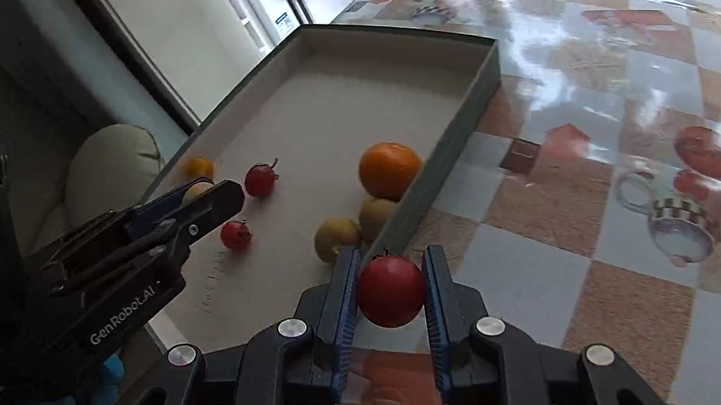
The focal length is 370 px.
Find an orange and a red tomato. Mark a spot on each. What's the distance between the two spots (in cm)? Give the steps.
Orange: at (389, 166), depth ~ 20.2 cm
Red tomato: at (392, 282), depth ~ 10.2 cm
Difference in the image plane ~ 3.3 cm
Depth difference = 20.2 - 10.2 = 10.0 cm
Distance = sqrt(difference in the image plane**2 + depth difference**2) = sqrt(3.3**2 + 10.0**2) = 10.5 cm
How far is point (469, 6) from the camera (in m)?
0.34
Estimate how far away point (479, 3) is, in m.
0.34
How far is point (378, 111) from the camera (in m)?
0.28
